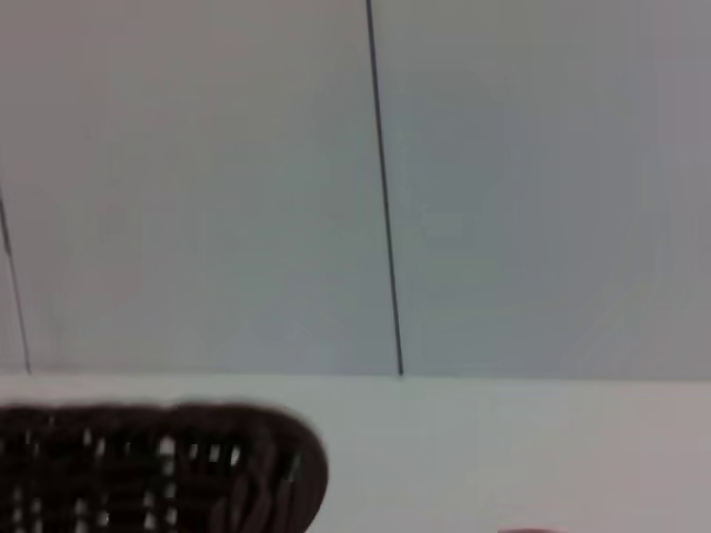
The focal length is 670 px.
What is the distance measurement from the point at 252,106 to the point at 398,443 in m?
0.295

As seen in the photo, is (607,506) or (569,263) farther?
(569,263)

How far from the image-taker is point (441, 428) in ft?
1.731

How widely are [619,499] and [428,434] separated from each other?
0.145 meters

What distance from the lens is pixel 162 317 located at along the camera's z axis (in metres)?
0.645

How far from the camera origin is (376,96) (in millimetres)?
526

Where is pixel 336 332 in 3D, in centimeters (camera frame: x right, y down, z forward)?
(-2.4, 5.8, 60.7)

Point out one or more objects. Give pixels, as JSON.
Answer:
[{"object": "basket", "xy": [166, 466]}]

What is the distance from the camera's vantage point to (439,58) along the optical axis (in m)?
0.505

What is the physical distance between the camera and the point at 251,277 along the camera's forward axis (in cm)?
61.0

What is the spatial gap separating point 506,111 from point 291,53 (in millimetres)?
173

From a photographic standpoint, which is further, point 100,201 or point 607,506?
point 100,201

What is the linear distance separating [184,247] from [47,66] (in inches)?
7.58

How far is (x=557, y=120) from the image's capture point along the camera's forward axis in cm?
50.1

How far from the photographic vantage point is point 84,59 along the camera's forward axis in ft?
1.893

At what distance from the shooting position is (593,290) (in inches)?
21.18

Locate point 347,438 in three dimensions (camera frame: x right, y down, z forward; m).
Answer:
(-0.012, 0.133, 0.529)

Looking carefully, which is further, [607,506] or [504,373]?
[504,373]
